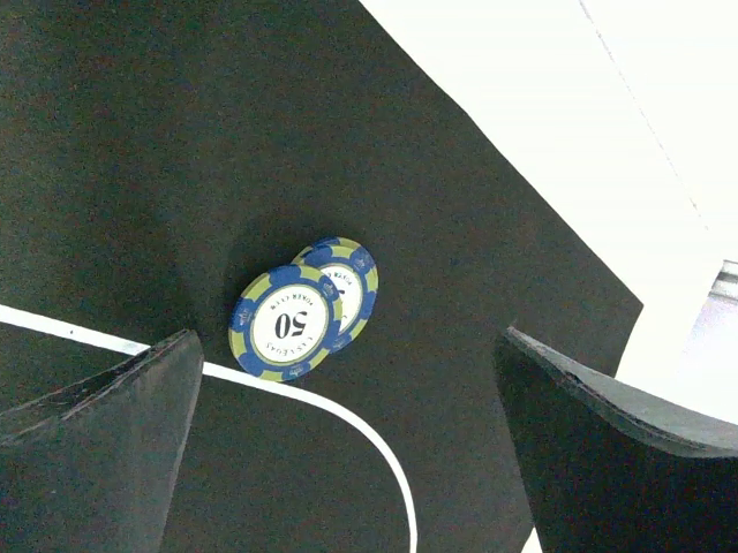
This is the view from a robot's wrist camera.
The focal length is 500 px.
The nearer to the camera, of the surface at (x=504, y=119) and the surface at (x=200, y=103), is the surface at (x=200, y=103).
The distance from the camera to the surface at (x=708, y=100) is 9.6 inches.
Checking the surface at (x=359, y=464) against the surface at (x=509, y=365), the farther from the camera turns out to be the surface at (x=359, y=464).
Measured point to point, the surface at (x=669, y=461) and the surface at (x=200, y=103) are 5.0 inches apart.
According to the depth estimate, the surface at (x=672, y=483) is 2.7 inches from the camera.
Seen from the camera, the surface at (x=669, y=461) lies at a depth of 2.7 inches.
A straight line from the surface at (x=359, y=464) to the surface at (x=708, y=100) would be 9.4 inches long.
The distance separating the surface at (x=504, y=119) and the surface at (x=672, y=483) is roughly 6.7 inches.
